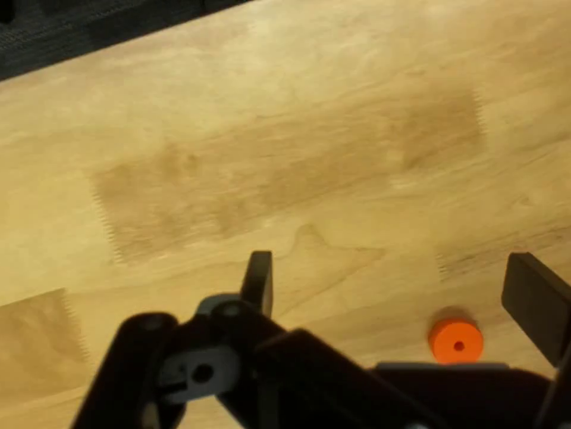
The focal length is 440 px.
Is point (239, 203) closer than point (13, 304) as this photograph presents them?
Yes

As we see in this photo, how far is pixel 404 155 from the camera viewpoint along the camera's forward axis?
0.30 meters

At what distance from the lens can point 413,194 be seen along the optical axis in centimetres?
30.1

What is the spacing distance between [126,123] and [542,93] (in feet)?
0.93

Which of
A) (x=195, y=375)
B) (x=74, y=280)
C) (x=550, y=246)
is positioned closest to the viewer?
(x=195, y=375)

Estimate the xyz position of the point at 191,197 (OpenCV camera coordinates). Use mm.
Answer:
(-65, -12, 310)

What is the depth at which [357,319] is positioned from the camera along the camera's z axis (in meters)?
0.32

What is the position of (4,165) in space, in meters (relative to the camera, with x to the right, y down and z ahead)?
(-0.196, -0.034, 0.315)

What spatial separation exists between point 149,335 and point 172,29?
0.25 metres

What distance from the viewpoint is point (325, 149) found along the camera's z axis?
0.985 feet

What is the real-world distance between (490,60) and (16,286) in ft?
1.21

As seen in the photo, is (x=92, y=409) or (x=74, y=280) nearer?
(x=92, y=409)

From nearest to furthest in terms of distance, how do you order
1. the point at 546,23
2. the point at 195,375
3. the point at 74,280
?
the point at 195,375, the point at 546,23, the point at 74,280

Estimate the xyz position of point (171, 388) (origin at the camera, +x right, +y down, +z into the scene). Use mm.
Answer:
(-28, 43, 109)

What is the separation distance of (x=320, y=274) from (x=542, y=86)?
0.20m

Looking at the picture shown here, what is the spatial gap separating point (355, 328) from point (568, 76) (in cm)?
22.6

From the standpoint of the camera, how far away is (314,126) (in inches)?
11.74

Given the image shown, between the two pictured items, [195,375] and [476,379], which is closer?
[476,379]

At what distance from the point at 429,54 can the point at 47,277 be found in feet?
1.02

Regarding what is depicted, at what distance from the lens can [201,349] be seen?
0.11m

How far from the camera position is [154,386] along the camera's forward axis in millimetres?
90

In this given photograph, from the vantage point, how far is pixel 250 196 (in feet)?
1.01

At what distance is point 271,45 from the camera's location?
29.3 centimetres
